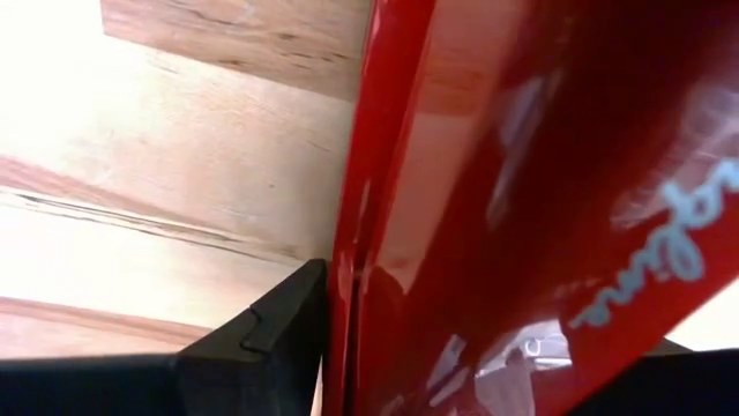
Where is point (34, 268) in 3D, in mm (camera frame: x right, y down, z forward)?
(-82, 14, 89)

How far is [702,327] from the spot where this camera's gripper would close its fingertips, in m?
0.09

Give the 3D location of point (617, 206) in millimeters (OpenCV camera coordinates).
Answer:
(56, -1, 86)

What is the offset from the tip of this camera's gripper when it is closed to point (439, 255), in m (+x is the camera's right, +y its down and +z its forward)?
(0.004, -0.008, -0.022)

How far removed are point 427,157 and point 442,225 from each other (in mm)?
16

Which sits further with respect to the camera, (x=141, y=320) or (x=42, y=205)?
(x=141, y=320)

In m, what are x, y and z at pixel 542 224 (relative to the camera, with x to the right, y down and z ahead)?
(0.038, 0.004, 0.086)

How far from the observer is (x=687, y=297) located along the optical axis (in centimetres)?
10.5

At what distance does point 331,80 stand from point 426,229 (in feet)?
0.12

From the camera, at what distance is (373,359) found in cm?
9.1

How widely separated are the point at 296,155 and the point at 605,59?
6.4 centimetres

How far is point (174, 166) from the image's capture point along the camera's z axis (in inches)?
3.04

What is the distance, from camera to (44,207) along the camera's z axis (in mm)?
80

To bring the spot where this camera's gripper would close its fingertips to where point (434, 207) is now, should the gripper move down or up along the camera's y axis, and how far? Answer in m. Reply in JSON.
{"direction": "up", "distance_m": 0.019}

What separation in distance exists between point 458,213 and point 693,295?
78mm

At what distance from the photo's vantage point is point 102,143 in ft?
0.24

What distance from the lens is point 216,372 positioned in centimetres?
4.2

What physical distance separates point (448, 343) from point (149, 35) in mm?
91

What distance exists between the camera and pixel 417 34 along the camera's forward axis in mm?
68

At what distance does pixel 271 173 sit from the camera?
80mm

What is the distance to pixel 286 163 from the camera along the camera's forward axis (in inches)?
3.10

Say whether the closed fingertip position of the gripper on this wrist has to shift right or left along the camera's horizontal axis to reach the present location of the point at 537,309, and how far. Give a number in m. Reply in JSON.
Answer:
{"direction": "right", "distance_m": 0.023}

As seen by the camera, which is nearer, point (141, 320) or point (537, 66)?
point (537, 66)

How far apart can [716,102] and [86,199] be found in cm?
13.4
